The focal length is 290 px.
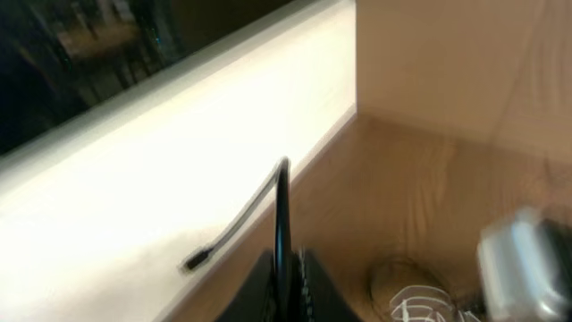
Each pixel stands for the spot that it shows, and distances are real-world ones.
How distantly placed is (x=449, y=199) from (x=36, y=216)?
0.755 meters

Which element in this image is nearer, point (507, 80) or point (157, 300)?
point (157, 300)

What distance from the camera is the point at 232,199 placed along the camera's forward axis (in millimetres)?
623

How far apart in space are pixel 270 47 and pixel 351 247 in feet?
1.461

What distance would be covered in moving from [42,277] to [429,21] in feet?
2.944

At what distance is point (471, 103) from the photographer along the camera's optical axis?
774mm

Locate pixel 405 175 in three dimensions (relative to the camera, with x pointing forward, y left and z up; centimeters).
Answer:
(75.5, -30.4, -3.7)

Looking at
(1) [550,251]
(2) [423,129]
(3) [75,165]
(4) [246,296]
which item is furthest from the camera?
(2) [423,129]

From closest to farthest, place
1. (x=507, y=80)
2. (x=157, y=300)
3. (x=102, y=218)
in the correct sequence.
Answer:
1. (x=102, y=218)
2. (x=157, y=300)
3. (x=507, y=80)

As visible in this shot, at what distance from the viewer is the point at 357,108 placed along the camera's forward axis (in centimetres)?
101.4

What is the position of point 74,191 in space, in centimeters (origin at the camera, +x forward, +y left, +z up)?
(36.3, 26.9, -3.8)

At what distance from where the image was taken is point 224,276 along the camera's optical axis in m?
0.610

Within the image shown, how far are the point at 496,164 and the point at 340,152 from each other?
400 millimetres

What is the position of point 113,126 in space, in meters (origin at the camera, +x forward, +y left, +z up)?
(0.382, 0.232, 0.046)

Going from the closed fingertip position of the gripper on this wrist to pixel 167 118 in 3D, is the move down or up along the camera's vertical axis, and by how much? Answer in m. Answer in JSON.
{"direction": "up", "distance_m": 0.099}

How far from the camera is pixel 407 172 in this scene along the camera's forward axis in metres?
0.763

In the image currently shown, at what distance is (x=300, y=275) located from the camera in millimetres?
76

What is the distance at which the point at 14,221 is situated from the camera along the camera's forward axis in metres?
0.323

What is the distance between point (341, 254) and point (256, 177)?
9.85 inches

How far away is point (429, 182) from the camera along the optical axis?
2.382 ft

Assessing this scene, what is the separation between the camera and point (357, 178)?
76.9cm

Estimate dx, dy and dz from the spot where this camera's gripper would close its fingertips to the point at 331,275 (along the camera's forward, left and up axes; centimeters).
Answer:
(48.7, -8.7, -19.4)

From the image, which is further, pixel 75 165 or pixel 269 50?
pixel 269 50

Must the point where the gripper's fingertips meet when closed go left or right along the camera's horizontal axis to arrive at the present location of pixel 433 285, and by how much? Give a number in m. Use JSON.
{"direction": "right", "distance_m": 0.273}

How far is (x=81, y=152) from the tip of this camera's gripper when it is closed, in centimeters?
36.8

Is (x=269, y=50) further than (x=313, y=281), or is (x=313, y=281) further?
(x=269, y=50)

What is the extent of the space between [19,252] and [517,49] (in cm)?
95.2
